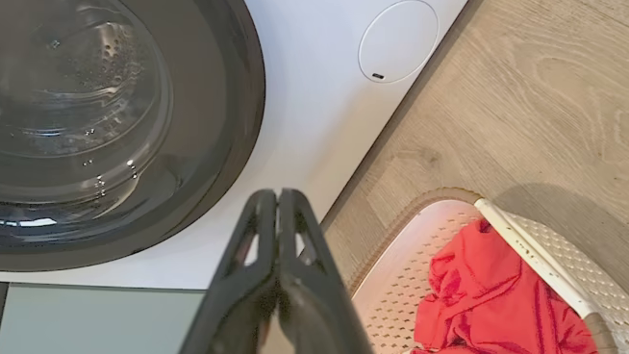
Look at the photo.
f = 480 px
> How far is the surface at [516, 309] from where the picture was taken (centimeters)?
roughly 45.5 centimeters
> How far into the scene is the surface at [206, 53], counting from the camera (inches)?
roughly 19.4 inches
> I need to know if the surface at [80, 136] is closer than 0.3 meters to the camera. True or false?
false
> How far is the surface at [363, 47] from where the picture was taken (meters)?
roughly 0.590 meters
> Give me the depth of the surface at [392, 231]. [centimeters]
roughly 49.9 centimeters
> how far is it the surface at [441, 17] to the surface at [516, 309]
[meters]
roughly 0.357 meters
